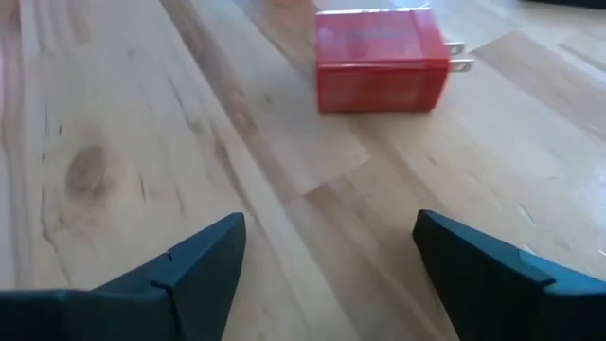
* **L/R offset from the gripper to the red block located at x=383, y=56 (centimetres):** right: 2
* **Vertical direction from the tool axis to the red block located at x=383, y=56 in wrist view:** up
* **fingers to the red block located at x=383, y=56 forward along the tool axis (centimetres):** 3
